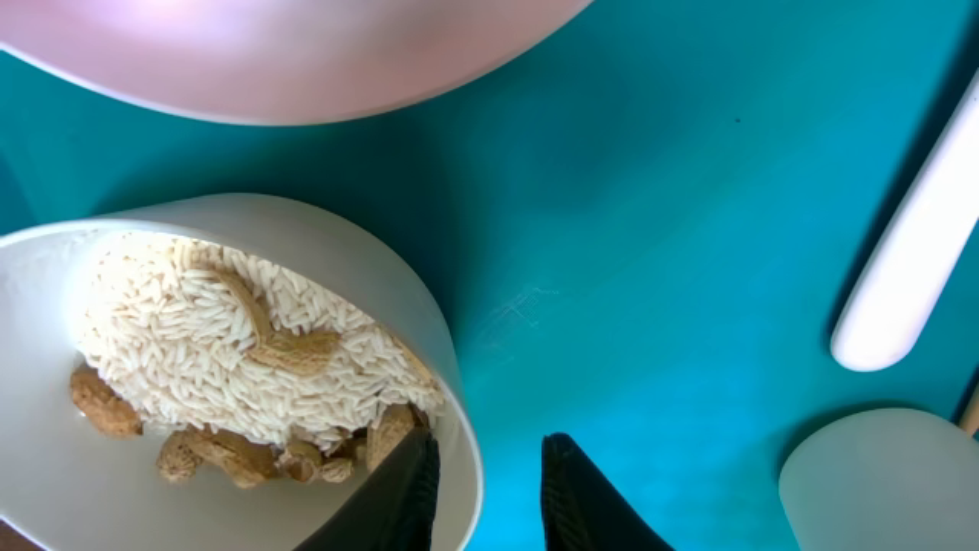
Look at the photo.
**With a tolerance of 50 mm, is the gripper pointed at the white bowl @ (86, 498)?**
No

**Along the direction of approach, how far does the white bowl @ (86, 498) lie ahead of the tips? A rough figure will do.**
Approx. 20 mm.

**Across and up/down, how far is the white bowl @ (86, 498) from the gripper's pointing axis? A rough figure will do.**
106 mm left, 37 mm down.

